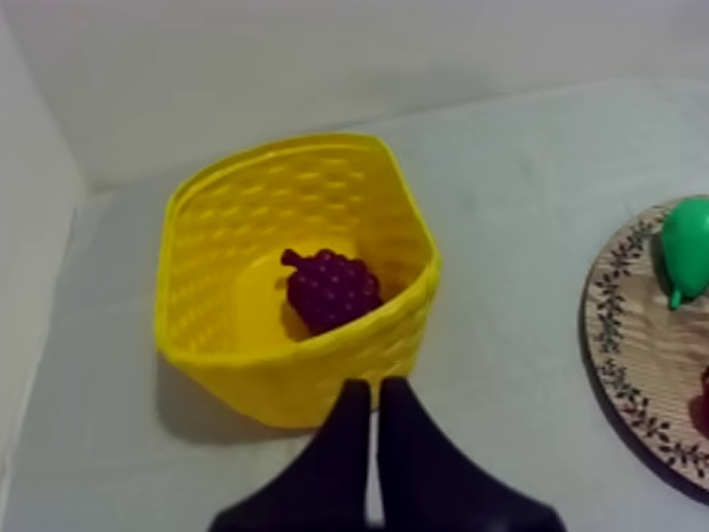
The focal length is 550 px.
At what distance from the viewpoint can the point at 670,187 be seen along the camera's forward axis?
0.50m

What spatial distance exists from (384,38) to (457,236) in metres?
0.28

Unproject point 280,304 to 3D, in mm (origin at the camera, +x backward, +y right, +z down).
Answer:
(-486, -66, 35)

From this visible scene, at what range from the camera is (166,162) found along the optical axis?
2.283 ft

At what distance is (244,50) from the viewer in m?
0.61

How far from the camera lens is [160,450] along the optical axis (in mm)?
401

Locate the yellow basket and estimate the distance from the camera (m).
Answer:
(295,384), 0.328 m

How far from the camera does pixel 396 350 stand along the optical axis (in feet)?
1.14

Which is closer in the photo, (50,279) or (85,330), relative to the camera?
(85,330)

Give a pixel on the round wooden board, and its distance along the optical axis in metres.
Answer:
[629,384], 0.356 metres

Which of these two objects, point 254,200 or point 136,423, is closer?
point 136,423

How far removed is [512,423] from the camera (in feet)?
1.20

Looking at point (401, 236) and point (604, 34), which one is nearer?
point (401, 236)

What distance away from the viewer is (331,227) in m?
0.53

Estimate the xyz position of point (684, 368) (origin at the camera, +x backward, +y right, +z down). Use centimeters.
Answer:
(-35.9, 25.2, 7.8)

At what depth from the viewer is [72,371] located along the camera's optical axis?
18.84 inches

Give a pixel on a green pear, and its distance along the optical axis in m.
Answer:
[696,245], 0.380 m

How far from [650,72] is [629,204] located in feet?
1.01

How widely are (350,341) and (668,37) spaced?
2.152 feet

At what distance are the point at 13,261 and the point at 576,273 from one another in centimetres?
56.0
